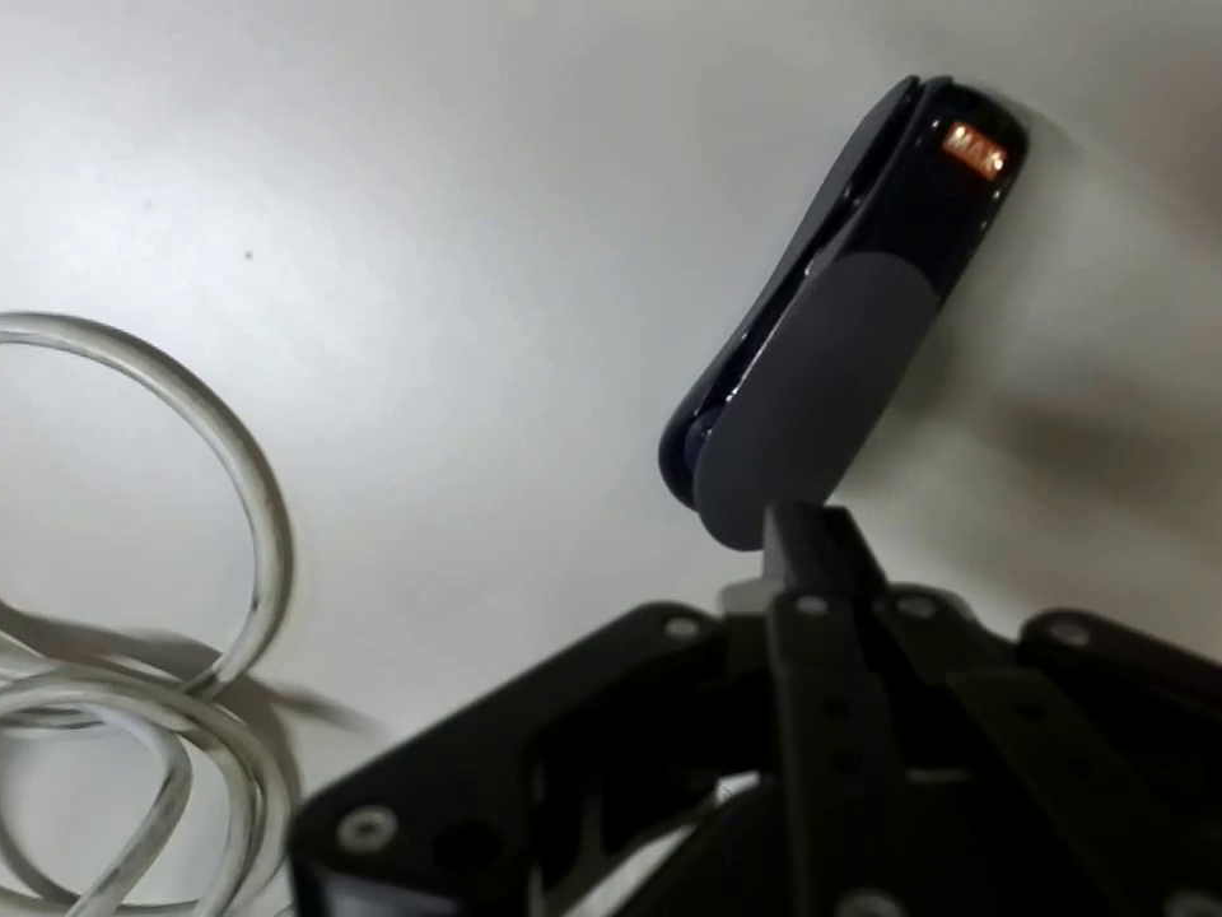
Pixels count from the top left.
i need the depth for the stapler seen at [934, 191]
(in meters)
Around 0.221 meters
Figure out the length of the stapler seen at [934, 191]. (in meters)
Around 0.123 meters
